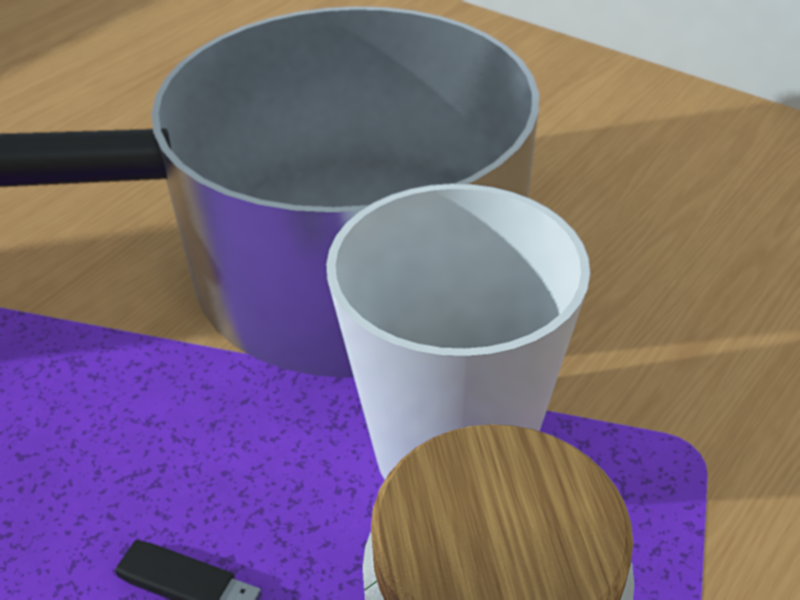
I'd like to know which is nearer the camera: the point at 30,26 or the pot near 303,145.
the pot near 303,145
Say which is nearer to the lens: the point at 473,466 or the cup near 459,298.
the point at 473,466
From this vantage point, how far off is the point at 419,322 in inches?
15.6 inches
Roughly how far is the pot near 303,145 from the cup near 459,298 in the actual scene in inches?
7.2 inches
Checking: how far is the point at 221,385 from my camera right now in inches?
17.0 inches
